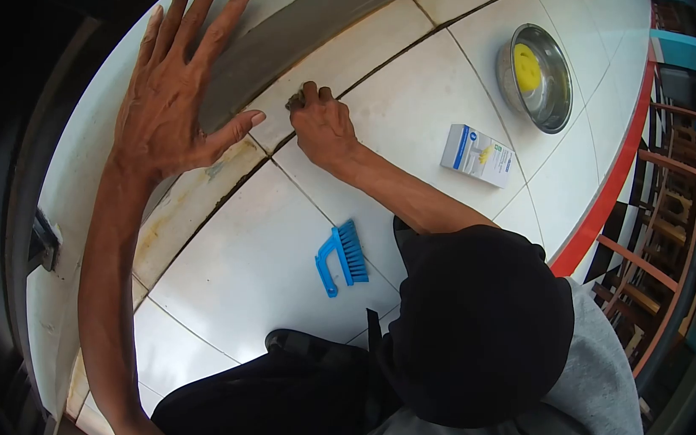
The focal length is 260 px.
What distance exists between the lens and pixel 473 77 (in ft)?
1.34

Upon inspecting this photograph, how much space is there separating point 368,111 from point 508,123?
31.6 cm

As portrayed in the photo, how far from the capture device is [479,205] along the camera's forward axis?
490 mm

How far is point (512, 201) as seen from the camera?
1.696 feet

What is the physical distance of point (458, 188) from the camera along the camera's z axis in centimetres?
47.0

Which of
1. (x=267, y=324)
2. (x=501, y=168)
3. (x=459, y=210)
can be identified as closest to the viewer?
(x=459, y=210)

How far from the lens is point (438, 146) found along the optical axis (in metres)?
0.44

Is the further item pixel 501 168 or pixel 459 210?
pixel 501 168

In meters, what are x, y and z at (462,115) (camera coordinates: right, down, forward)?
(0.216, -0.191, 0.430)

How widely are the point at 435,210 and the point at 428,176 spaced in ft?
0.55

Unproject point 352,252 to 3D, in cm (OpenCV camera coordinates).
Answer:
(0.8, 6.0, 45.0)

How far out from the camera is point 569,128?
0.49m

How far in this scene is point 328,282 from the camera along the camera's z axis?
47.0 cm

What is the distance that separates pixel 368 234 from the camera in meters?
0.46

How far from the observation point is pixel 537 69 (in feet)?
1.18

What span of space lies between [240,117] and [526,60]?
51.7 centimetres

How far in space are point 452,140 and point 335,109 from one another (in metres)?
0.25

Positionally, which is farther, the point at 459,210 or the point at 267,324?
the point at 267,324

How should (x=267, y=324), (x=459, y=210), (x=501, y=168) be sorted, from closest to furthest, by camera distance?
(x=459, y=210), (x=501, y=168), (x=267, y=324)

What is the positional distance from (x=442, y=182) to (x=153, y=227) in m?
0.56

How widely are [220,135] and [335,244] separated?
0.957 ft

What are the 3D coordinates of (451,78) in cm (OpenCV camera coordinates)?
(18.9, -25.4, 40.2)
